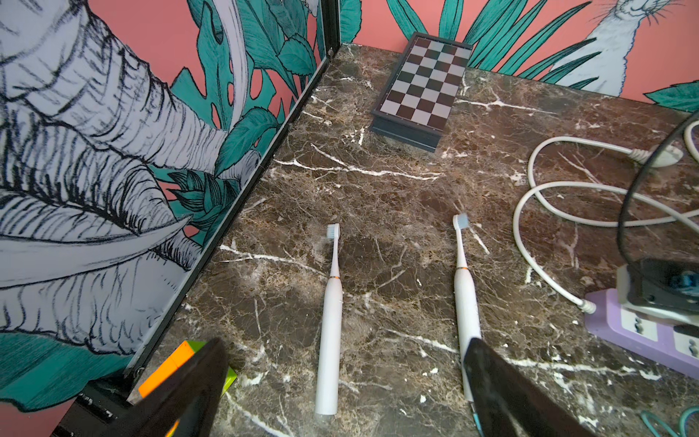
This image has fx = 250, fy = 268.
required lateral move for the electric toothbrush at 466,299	right
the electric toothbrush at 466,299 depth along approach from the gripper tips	160 mm
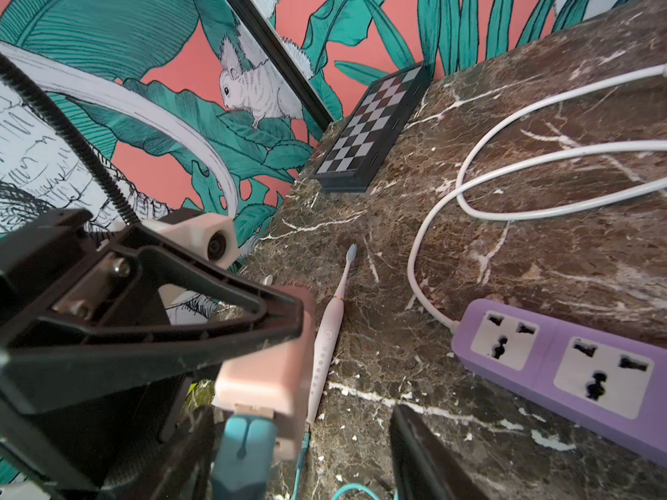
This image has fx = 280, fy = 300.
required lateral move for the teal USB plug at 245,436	left
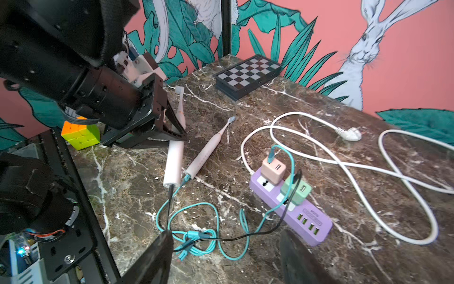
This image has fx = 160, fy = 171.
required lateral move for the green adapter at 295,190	right
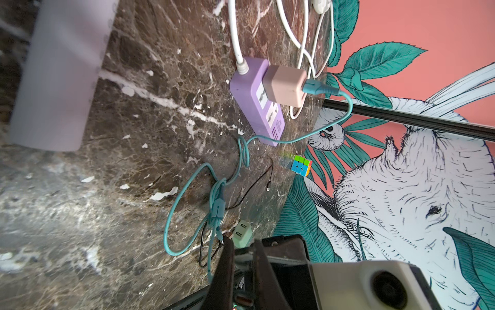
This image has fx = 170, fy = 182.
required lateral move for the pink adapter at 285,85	right
